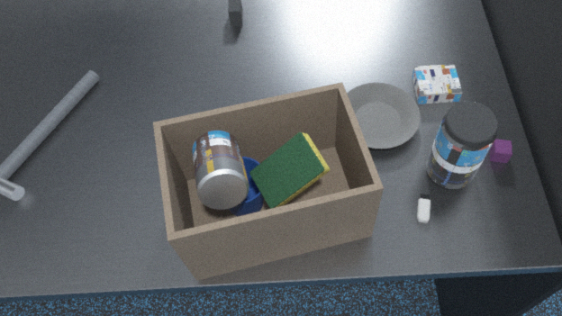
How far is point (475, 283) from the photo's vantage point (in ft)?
3.942

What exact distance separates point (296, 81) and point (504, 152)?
42.7 cm

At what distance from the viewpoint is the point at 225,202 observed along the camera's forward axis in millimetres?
695

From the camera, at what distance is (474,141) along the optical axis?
70.7cm

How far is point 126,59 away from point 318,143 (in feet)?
1.550

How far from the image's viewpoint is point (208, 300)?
163.8 cm

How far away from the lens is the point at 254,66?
40.10 inches

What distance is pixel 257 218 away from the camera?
0.641 m

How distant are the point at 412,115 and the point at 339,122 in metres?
0.184

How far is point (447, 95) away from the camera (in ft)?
3.010

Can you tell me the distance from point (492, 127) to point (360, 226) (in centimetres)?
25.5

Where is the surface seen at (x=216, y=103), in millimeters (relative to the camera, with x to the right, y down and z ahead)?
(-129, -110, 972)

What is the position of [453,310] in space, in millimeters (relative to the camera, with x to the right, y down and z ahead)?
(528, 466, 1404)

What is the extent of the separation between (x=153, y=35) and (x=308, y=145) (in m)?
0.557

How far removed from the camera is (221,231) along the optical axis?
64.7cm

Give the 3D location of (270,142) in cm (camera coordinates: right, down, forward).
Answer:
(-1.8, -2.6, 83.5)

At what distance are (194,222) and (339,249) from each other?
0.830ft

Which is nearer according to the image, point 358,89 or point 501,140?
point 501,140

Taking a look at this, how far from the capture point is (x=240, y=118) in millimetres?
761
